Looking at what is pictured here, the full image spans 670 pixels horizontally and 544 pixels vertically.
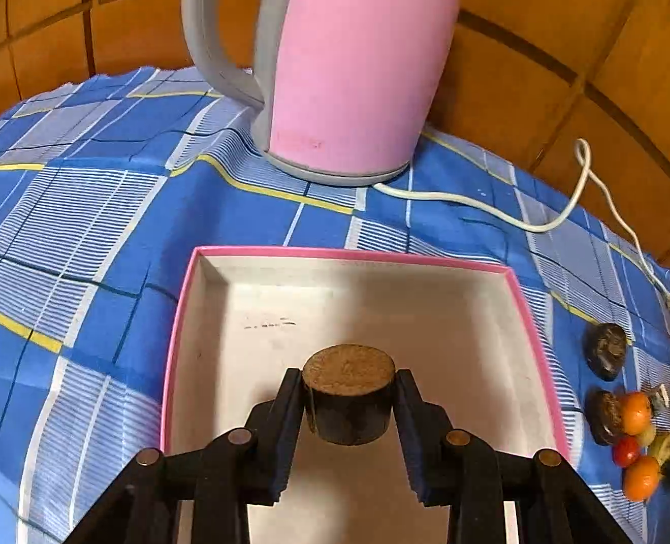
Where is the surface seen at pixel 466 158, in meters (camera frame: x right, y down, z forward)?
(0.140, -0.125, 0.302)

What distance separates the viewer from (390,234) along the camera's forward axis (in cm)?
20.9

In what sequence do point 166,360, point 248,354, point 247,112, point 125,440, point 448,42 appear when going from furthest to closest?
point 247,112 → point 448,42 → point 248,354 → point 166,360 → point 125,440

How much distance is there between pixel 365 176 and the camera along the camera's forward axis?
0.226 meters

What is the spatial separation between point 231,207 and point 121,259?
0.083m

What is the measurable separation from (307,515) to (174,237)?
157 millimetres

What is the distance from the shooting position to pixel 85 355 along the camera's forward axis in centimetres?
12.6

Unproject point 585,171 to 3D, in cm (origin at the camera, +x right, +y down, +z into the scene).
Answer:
(23.1, -9.9, 21.1)

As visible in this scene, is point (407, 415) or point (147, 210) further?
point (147, 210)

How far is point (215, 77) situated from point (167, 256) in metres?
0.114

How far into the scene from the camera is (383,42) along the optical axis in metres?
0.146

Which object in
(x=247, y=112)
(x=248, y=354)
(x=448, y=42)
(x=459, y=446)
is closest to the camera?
(x=459, y=446)

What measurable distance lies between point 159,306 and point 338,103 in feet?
0.513

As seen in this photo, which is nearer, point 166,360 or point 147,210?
point 166,360

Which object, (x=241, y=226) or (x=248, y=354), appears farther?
(x=241, y=226)

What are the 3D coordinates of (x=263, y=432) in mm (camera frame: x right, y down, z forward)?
(-20, 43, 76)

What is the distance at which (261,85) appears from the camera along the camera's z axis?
0.587ft

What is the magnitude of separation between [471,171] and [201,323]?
0.283 metres

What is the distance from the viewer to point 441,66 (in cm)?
18.3

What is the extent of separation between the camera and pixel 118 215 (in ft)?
0.605

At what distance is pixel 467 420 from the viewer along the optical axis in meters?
0.141

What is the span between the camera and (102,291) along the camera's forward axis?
0.151 m

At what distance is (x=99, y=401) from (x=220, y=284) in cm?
9.3
